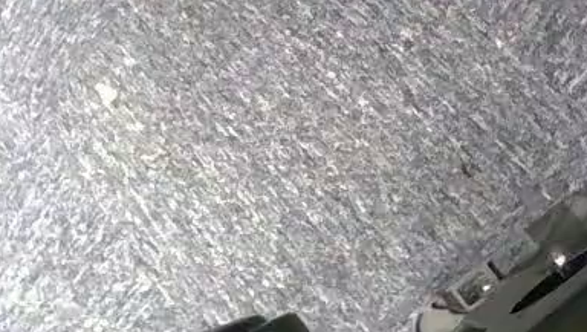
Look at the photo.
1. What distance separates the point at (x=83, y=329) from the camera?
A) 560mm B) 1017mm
A)
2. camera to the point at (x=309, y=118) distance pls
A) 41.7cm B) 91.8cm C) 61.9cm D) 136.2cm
A)
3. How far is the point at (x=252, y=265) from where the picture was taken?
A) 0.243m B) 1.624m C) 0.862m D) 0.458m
D)
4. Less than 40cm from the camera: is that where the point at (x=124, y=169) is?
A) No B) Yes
A)
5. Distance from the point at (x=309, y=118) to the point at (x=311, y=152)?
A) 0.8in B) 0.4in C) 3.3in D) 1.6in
A)
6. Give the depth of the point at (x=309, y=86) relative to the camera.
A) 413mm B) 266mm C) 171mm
A)
